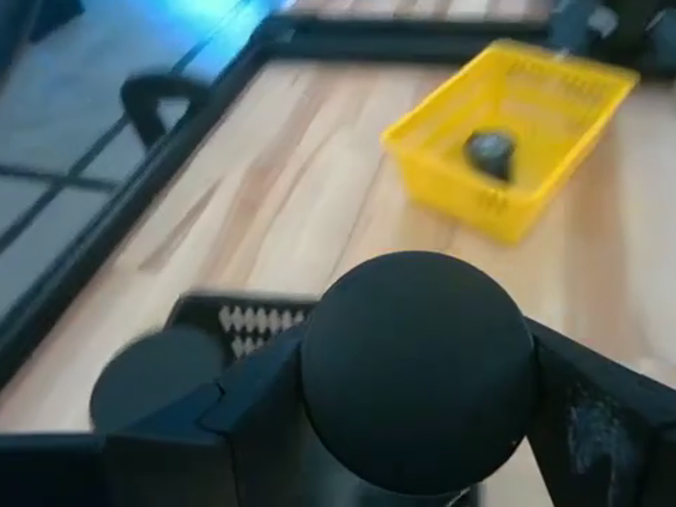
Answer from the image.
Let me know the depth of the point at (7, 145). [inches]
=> 87in.
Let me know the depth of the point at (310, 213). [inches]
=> 14in.
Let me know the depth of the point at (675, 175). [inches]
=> 12in.
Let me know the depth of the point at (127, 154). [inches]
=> 79in.
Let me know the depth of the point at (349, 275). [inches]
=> 4in.
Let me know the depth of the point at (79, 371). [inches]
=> 12in.
